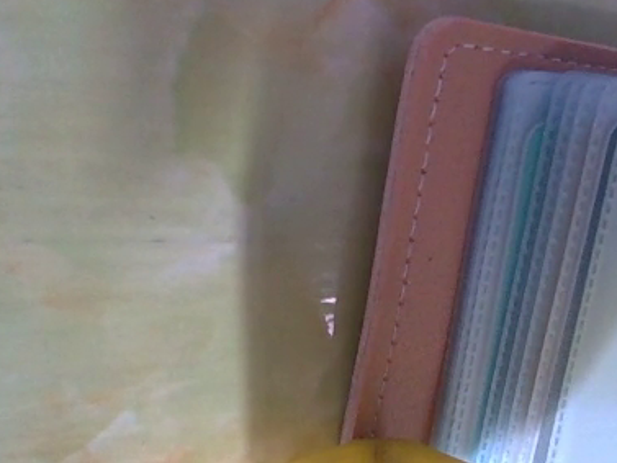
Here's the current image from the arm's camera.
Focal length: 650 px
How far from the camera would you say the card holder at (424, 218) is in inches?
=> 3.3
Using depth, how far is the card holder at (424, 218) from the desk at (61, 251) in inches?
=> 1.7
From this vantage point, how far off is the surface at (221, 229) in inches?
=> 3.0
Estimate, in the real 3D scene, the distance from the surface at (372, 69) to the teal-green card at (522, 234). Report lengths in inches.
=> 1.2
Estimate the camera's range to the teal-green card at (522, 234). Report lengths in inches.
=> 3.3
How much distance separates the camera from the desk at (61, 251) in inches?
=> 2.7
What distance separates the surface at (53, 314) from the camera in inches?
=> 2.8
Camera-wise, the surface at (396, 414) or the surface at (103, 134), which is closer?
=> surface at (103, 134)
